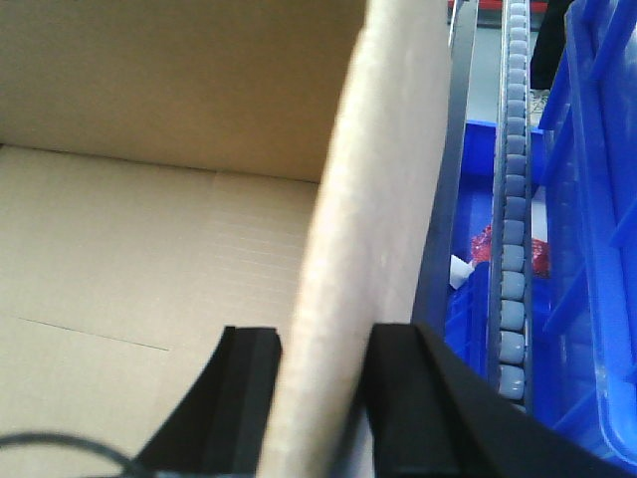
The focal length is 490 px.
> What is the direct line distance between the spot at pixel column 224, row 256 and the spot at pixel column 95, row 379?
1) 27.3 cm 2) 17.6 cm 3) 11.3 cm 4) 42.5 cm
3
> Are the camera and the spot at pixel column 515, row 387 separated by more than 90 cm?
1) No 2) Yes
1
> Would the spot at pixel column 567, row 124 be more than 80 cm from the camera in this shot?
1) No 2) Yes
1
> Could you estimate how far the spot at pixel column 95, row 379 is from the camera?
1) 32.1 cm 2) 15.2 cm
1
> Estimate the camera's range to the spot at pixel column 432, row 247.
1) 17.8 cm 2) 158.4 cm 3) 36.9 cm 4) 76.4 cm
3
